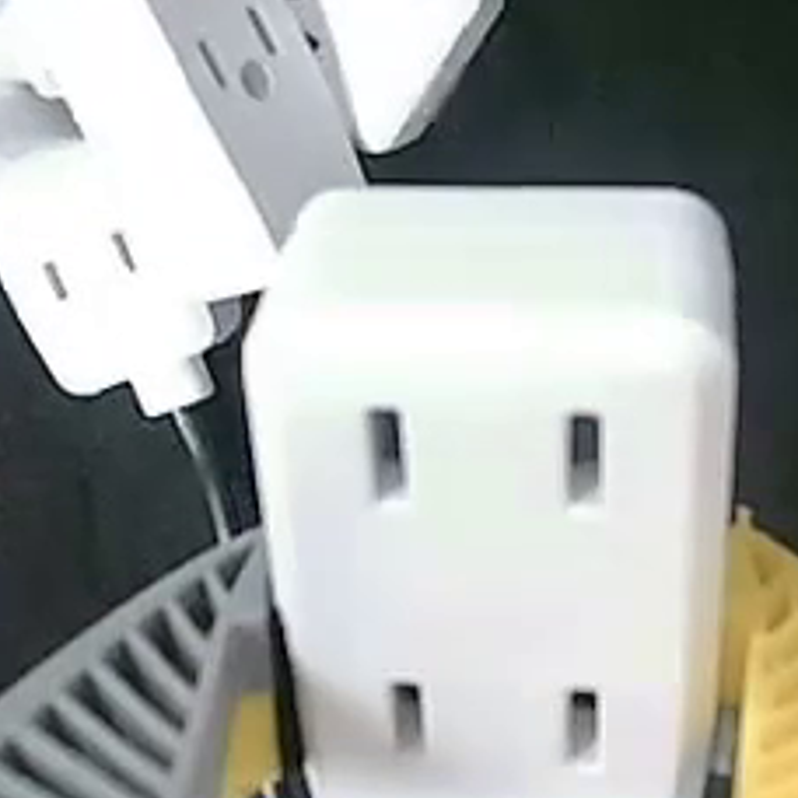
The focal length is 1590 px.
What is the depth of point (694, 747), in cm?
12.1
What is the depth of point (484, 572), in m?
0.11
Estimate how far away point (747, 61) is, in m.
0.24
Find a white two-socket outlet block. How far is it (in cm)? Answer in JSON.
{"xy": [491, 372], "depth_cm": 10.5}
